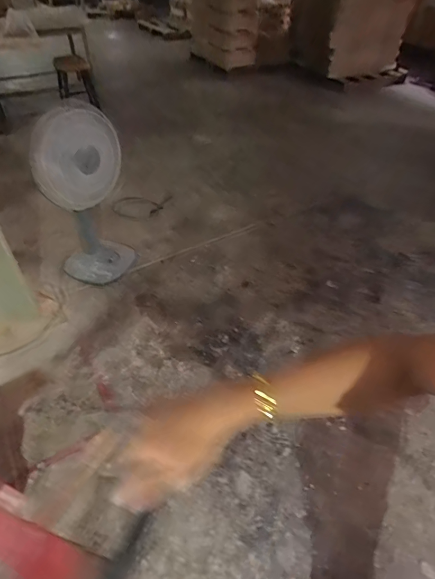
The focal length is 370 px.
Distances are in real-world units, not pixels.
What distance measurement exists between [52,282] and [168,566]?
1.369 meters

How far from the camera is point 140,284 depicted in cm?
197.5

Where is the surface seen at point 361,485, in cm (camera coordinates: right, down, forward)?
(49.5, 67.5, 128.0)

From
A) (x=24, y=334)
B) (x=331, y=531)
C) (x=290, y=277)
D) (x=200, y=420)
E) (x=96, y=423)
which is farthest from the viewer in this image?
(x=290, y=277)

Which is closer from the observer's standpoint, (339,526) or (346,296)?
(339,526)

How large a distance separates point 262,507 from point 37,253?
177.1 cm

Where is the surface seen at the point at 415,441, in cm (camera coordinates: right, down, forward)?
(72.8, 56.1, 136.6)

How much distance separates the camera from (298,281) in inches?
77.95

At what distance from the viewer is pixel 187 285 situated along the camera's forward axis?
6.423ft

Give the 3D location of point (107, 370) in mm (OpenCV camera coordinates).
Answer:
(-460, 340, 1556)

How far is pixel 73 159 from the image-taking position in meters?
1.566

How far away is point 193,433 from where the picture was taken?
0.364 m

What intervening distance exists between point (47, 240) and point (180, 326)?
102.8 centimetres

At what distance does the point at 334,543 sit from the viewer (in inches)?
45.69

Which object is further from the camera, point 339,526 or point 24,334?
point 24,334

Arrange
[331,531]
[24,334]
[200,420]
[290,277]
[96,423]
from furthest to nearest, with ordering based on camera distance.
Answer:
[290,277]
[24,334]
[96,423]
[331,531]
[200,420]

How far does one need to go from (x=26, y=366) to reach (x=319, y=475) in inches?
48.25

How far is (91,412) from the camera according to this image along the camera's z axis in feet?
4.705

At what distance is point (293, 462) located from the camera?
1.316m

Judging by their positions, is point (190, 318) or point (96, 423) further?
point (190, 318)

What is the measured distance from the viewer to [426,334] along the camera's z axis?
1.741 m

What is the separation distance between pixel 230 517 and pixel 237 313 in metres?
0.876

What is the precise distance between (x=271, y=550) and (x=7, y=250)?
149.6cm
